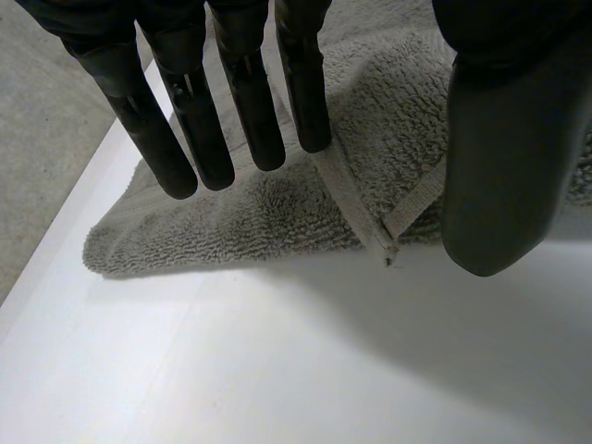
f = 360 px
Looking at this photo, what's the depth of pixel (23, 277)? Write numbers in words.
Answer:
Five hundred eighty millimetres
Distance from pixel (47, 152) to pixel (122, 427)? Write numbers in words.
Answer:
Five hundred sixty millimetres
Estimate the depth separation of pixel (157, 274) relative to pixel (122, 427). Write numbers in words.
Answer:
Fifty-six millimetres
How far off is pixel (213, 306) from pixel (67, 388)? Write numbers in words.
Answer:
One hundred seventy-three millimetres
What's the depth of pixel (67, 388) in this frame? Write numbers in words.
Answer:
Two hundred ninety-four millimetres
